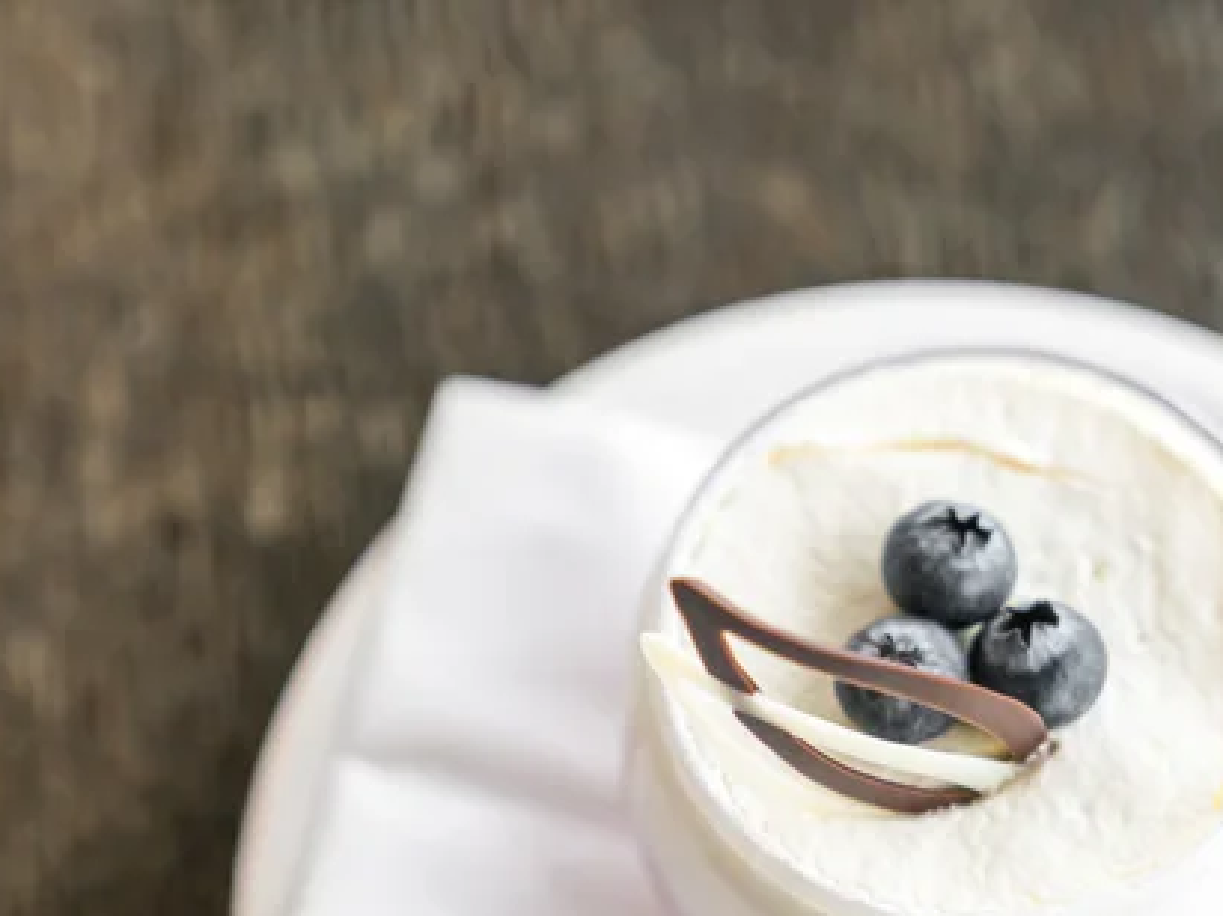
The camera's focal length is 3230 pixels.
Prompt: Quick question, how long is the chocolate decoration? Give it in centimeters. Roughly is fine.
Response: I'd guess 4 centimetres.

